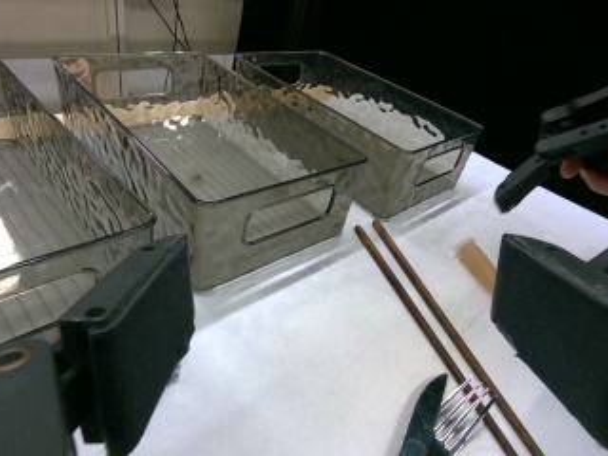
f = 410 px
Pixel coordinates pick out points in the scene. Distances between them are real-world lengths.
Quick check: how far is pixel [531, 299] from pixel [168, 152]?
39.2 centimetres
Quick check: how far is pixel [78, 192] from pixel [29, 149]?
10.4 centimetres
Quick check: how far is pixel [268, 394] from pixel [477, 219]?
31.1 centimetres
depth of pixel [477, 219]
44.2 centimetres
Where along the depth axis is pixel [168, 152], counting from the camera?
41.9 centimetres
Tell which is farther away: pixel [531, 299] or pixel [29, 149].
pixel [29, 149]
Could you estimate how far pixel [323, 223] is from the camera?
33.7 centimetres
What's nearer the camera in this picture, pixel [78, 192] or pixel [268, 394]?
pixel [268, 394]
